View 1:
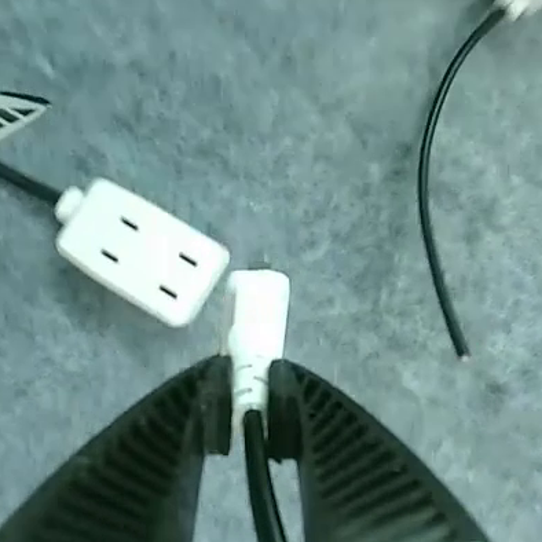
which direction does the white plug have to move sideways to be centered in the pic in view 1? Right
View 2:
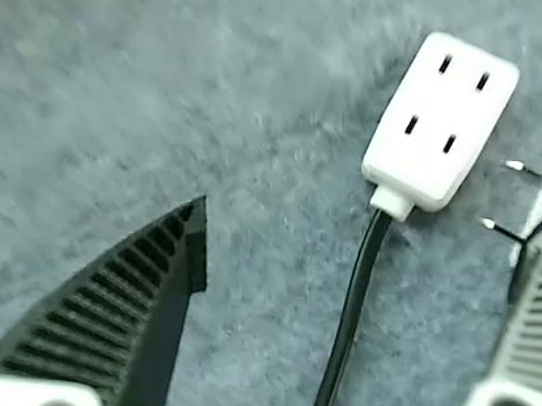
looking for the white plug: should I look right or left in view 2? Right
